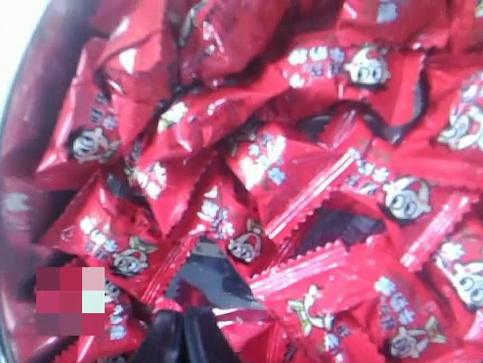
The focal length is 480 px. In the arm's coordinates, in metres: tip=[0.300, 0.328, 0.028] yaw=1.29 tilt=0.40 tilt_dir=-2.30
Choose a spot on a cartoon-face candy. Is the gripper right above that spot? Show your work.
Cartoon-face candy: pixel (130, 261)
Spot straight below the gripper: (226, 292)
Error right in the image ≈ -0.029 m
Error up in the image ≈ 0.009 m
Image right, in the arm's axes = (cos(yaw), sin(yaw)) = (cos(1.29), sin(1.29)) = (0.277, 0.961)
Image up, in the arm's axes = (-sin(yaw), cos(yaw)) = (-0.961, 0.277)
Move = error right × image right + error up × image up = -0.029 × (0.277, 0.961) + 0.009 × (-0.961, 0.277) = (-0.017, -0.025) m
Goal = tip + move = (0.300, 0.328) + (-0.017, -0.025) = (0.283, 0.303) m
Length of the move = √((-0.017)² + (-0.025)²) = 0.030 m
Lined up (within 0.02 m)? 0.030 ≥ 0.02, so no
